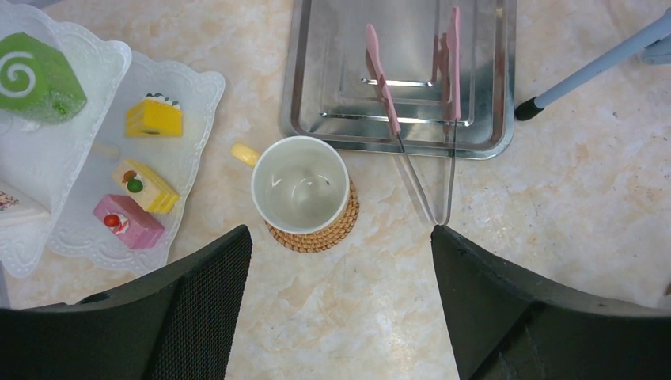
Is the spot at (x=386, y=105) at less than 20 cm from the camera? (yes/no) no
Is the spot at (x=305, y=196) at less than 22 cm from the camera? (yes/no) no
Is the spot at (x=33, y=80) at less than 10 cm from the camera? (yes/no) no
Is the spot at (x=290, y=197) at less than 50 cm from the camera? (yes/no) yes
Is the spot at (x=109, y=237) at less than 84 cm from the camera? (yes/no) yes
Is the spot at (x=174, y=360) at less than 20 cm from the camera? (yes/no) yes
